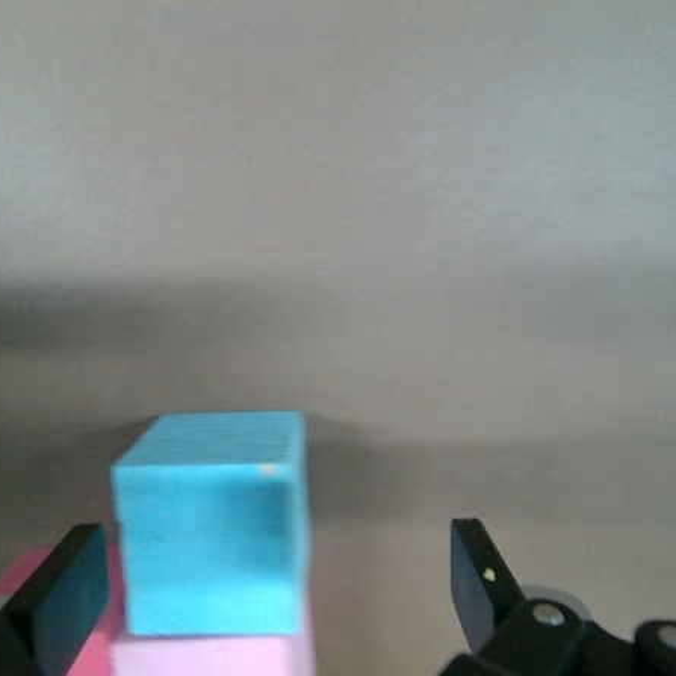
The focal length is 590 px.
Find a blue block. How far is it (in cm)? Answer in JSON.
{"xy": [210, 487], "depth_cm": 18.0}
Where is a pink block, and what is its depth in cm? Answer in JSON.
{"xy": [217, 654], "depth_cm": 19.0}
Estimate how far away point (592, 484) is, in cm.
24.6
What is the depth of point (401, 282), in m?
0.236
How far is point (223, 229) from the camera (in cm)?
23.4
